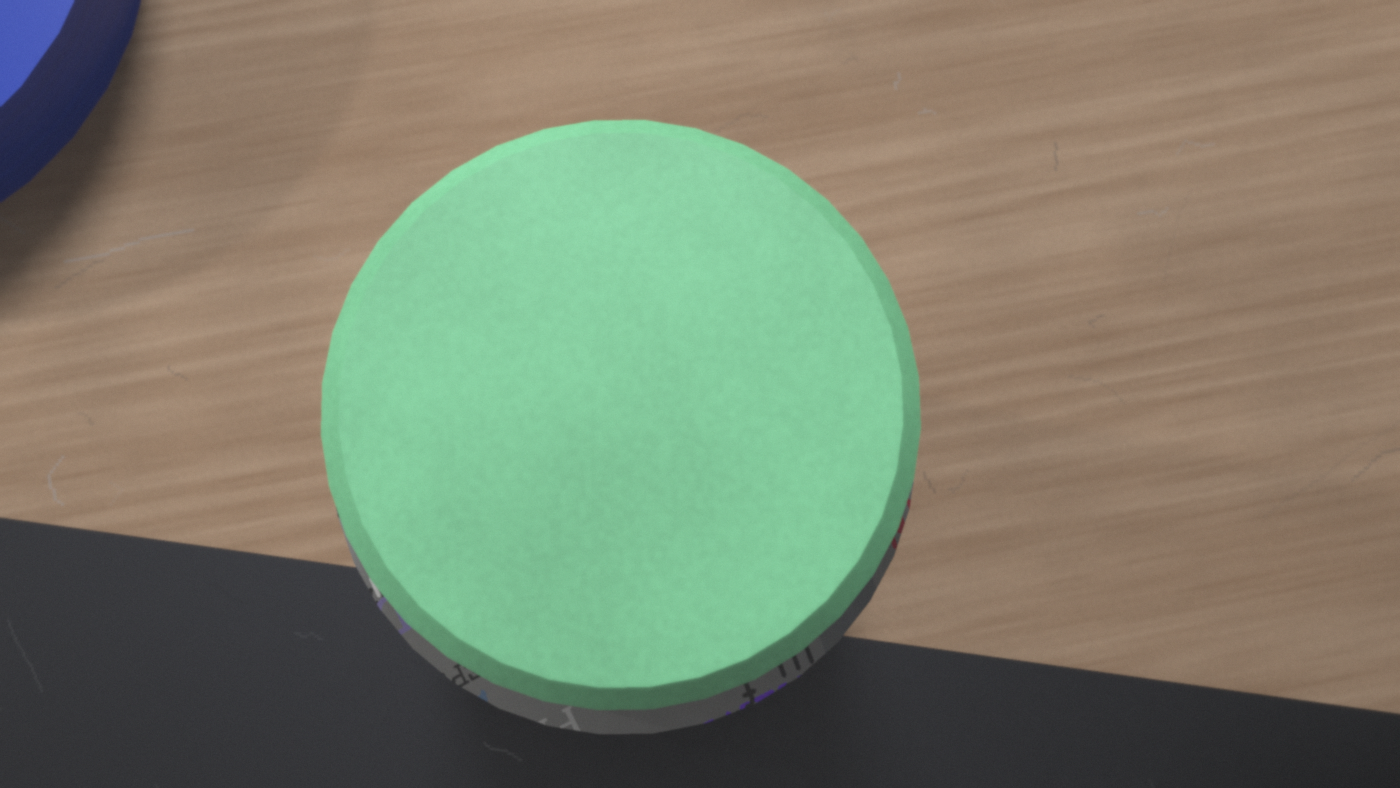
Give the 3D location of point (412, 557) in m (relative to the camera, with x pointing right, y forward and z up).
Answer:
(-0.026, 0.156, -0.015)

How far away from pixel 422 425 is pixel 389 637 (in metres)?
0.119

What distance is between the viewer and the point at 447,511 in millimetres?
156

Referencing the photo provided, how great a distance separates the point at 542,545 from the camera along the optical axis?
156 mm

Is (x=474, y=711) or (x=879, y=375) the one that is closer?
(x=879, y=375)

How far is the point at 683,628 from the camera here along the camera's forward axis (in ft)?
0.509

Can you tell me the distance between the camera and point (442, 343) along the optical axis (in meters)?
0.159

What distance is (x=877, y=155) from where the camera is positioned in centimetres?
28.7

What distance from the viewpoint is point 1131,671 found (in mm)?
273

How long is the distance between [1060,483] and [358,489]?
151mm

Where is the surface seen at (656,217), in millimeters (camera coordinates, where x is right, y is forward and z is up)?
(-4, 162, 17)

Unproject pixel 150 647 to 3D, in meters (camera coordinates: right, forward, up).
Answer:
(-0.087, 0.268, -0.040)

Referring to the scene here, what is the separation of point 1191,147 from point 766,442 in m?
0.159

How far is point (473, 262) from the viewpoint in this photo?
6.33 inches

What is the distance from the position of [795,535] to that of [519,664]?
2.8 cm

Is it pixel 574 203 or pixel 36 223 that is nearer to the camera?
pixel 574 203

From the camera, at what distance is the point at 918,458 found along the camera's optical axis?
0.278 metres

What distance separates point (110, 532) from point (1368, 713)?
204 millimetres

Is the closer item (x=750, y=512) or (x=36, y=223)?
(x=750, y=512)

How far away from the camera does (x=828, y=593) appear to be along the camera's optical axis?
0.513ft
